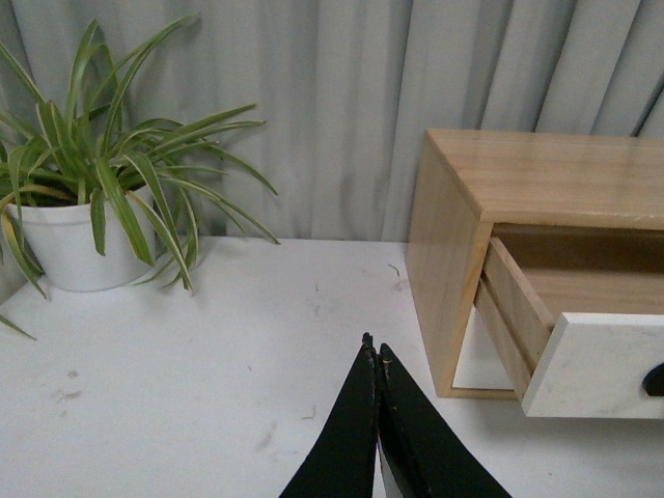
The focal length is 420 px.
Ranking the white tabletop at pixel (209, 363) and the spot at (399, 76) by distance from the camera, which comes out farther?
spot at (399, 76)
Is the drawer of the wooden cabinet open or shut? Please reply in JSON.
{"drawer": "open"}
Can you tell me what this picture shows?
A white surface holds a leafy green plant in a white pot and a small wooden cabinet, with a pale grey curtain behind them and a dark pointed gripper reaching in from the bottom.
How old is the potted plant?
I can't tell the plant's age from a photo.
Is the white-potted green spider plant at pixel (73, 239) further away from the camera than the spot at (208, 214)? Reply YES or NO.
NO.
